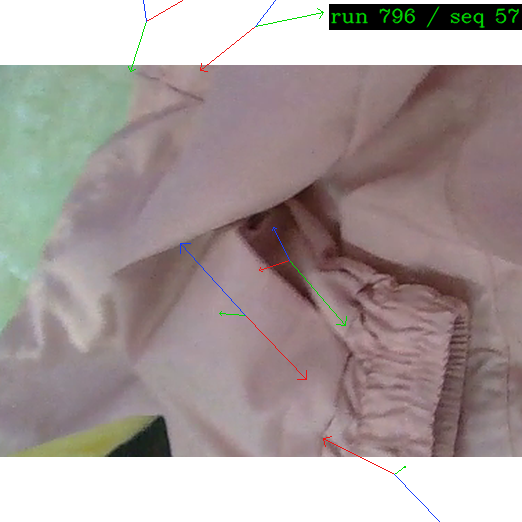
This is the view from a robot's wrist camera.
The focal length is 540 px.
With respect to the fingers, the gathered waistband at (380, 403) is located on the right.
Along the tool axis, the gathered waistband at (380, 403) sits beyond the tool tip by 8.6 cm.
